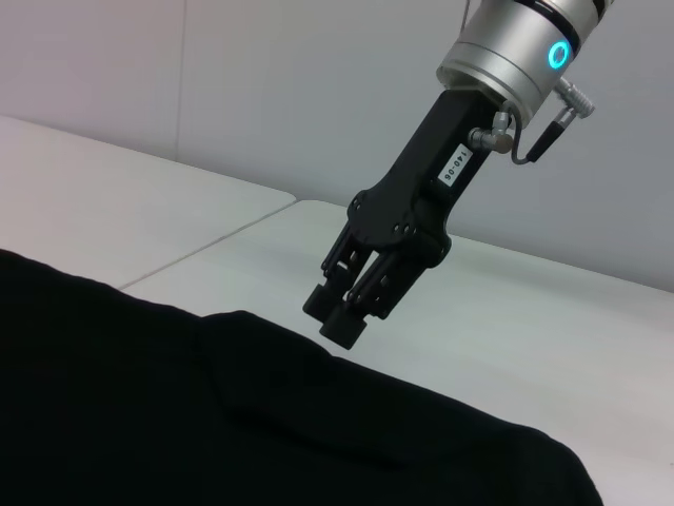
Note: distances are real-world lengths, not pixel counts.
The estimated distance from point x=519, y=364 to point x=511, y=201 is 32.0cm.
The additional distance from the camera to point x=95, y=171, beyond point x=519, y=364, is 28.1cm.
As the crow flies, point x=95, y=171 to point x=371, y=23 is 38.3cm.
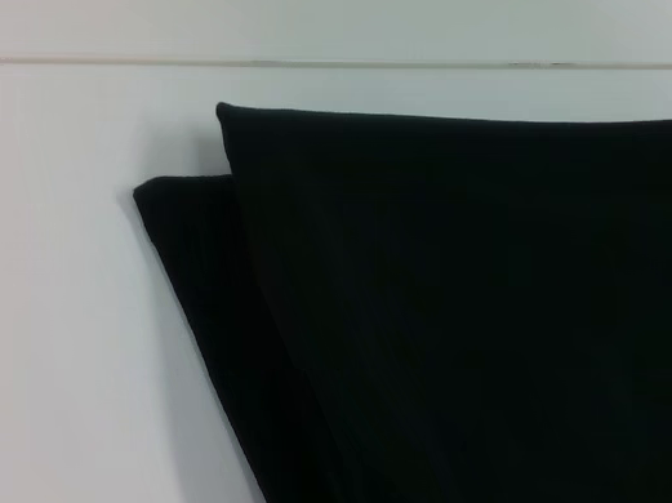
The estimated distance from point x=3, y=237 to point x=47, y=258 is 1.4cm.
The additional distance from the camera to point x=659, y=258, beyond point x=47, y=258, is 9.5cm.
As the crow flies, point x=17, y=432 to point x=499, y=88 is 26.9cm.
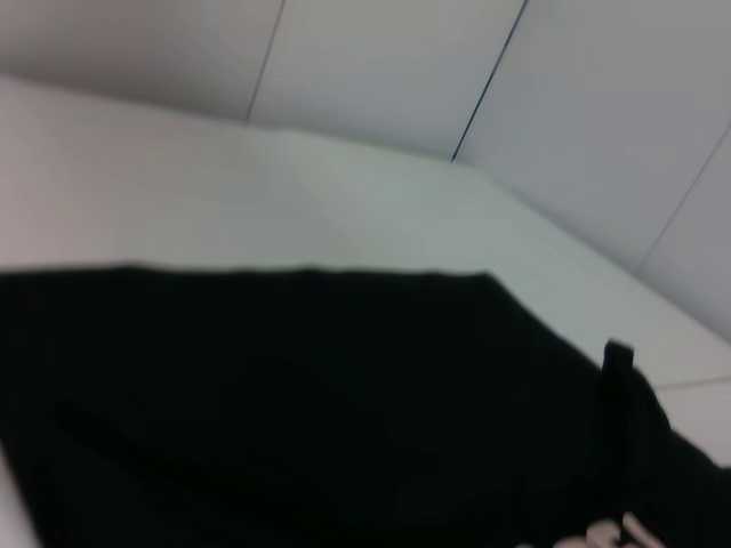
The estimated distance from point x=407, y=373 to point x=339, y=305 is 8.9cm.
The additional distance from the camera to point x=63, y=63, beyond point x=339, y=305, is 17.0cm.
As the crow flies, point x=63, y=63 to point x=53, y=393 is 49.4cm.
